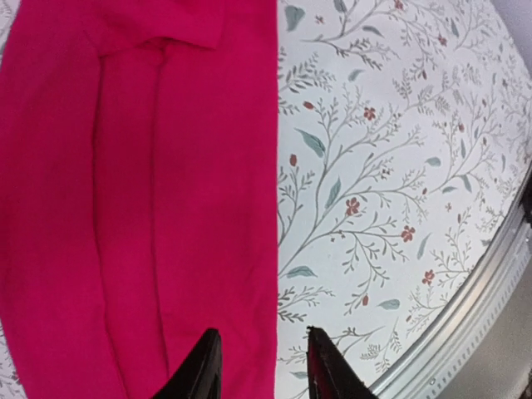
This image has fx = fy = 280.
Q1. For the pink fabric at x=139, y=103, what's the left/right correction for the gripper (inches)? No need to be exact.
A1. For the pink fabric: 4 inches to the left.

Q2. Quick one: in the hand's frame, is the pink fabric up or down from the tool line, and how far (inches)? No need to be exact.
A2. Move 3 inches up.

Q3. How far does the arm still need to advance before the fingertips are even with the pink fabric (inches)? No need to be exact.
A3. That'd be 5 inches.

